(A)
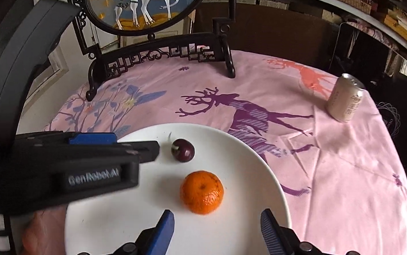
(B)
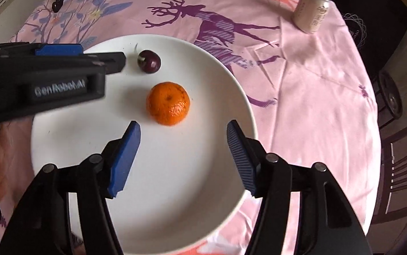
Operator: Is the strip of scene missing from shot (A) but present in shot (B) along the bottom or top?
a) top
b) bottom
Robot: b)
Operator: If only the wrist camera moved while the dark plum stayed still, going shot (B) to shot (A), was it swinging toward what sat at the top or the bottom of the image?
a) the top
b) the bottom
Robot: a)
